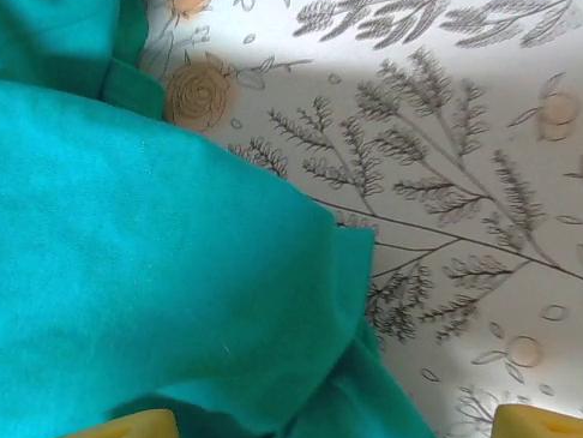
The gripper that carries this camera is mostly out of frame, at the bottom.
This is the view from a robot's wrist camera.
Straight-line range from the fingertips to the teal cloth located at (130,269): 0.059 m.
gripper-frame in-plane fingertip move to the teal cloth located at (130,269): Left: 0.048 m and up: 0.021 m.
